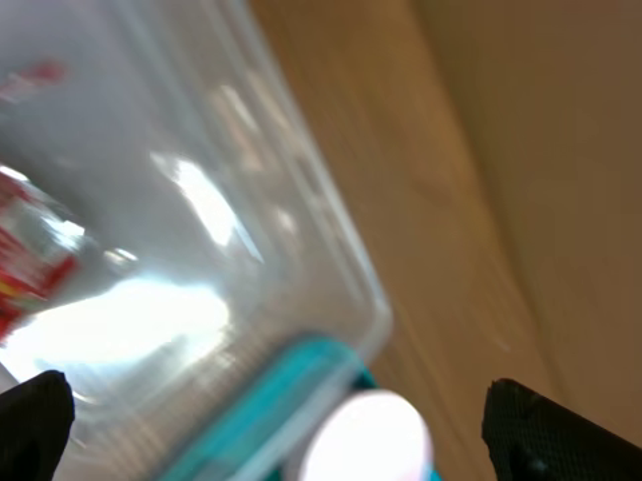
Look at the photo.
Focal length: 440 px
which is nearer, pixel (286,201) or pixel (532,233)
a. pixel (532,233) b. pixel (286,201)
b
Which of pixel (76,82) or pixel (627,257) is the shorter distance from the camera?
a. pixel (627,257) b. pixel (76,82)
b
How much distance separates the camera from pixel (571,87)?
a. 74.4 centimeters b. 24.5 centimeters c. 35.4 centimeters d. 51.3 centimeters
c
Could you estimate how far pixel (217,426) is from the camera?
a. 29.9 centimeters b. 13.7 centimeters
a
